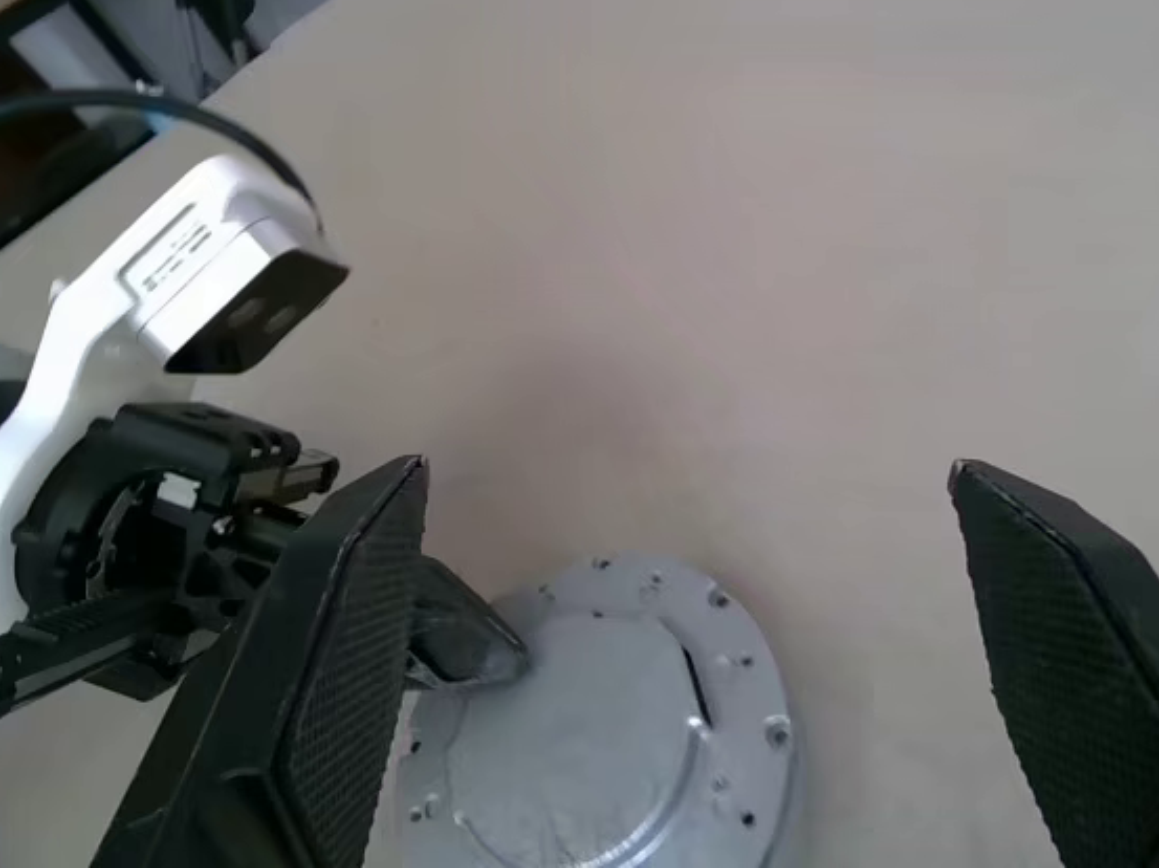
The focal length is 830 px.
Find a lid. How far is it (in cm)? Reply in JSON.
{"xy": [606, 722], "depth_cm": 17.4}
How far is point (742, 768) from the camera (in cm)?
16.6
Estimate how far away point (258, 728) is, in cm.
6.1
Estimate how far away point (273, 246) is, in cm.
18.1
